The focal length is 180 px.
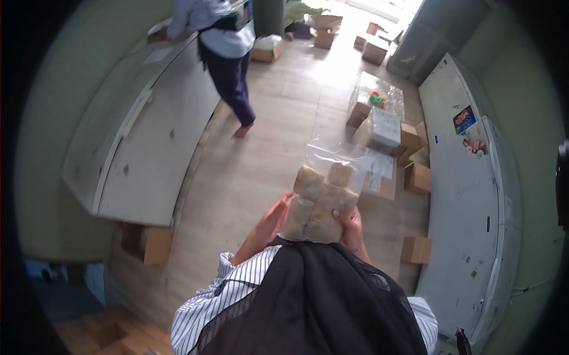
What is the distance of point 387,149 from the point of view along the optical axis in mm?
1211

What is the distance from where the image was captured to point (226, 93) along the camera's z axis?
3.873ft

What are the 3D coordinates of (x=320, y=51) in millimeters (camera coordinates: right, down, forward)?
(353, -1778, 1931)

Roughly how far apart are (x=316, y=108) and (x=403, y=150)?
90.6 centimetres

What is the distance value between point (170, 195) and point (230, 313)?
144.0 centimetres

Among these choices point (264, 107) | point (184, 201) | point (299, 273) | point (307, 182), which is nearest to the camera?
point (299, 273)

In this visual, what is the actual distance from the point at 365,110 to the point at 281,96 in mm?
790

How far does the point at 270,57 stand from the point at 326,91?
0.765 m

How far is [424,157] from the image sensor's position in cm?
148.9

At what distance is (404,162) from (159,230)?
233.0 centimetres

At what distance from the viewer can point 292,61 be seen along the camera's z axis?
1765 millimetres

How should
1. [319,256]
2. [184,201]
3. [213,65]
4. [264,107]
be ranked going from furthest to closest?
[264,107], [184,201], [213,65], [319,256]

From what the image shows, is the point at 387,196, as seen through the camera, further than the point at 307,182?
Yes

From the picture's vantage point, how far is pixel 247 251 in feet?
1.220

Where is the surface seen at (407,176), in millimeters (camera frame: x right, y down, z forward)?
(1063, -76, 1465)

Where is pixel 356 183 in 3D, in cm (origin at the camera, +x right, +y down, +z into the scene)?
(13.0, -0.3, 36.3)

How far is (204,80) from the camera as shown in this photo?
974 millimetres

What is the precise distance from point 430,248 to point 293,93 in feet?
6.419

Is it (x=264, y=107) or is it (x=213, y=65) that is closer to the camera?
(x=213, y=65)

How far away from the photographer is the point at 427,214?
1400 mm

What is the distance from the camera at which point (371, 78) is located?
146.4cm

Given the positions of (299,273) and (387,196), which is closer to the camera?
(299,273)

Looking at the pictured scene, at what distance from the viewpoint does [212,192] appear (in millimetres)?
1393
